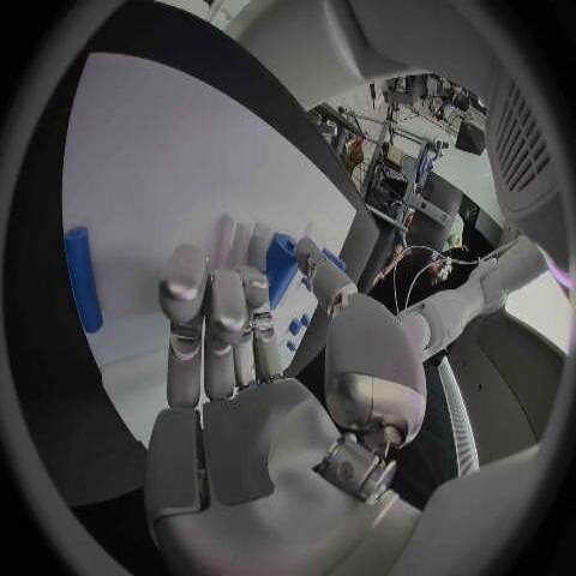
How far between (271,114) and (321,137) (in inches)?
2.84

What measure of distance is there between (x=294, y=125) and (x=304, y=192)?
0.060 m

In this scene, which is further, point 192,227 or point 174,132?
point 192,227

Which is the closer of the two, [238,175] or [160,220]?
[160,220]

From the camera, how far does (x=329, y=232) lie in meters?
0.249

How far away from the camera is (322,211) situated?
20.8 centimetres

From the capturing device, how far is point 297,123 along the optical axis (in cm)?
11.9

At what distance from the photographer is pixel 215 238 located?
0.388ft

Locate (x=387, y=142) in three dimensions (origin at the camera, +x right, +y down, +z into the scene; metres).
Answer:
(0.800, -0.902, 0.900)

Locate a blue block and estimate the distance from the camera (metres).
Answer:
(282,264), 0.150 metres

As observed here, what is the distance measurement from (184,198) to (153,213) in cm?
2.2

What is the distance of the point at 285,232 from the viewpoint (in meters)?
0.173

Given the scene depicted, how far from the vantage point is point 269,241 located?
0.531ft

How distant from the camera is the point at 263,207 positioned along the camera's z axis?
0.137 m

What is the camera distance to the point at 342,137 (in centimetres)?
107.3

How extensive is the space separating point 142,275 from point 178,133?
78 millimetres

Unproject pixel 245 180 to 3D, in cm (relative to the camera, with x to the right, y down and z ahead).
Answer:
(-3.0, -6.7, 11.3)

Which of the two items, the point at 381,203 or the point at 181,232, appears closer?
the point at 181,232
